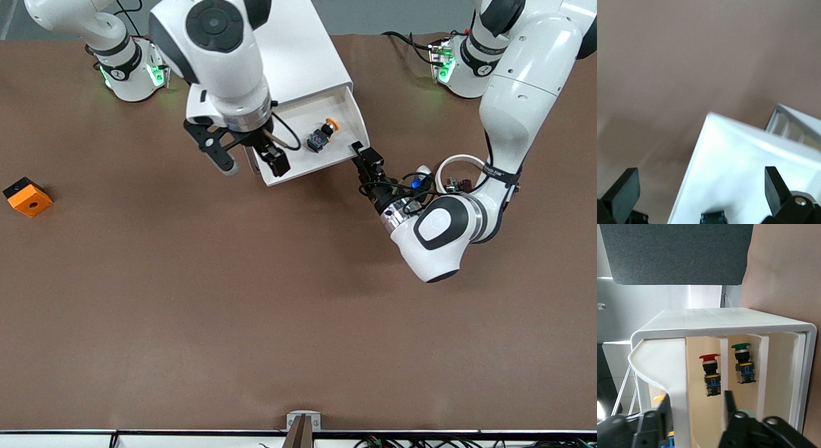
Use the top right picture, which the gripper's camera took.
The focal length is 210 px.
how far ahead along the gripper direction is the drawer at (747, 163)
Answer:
I'd say 108 millimetres.
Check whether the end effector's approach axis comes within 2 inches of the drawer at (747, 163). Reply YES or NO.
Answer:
NO
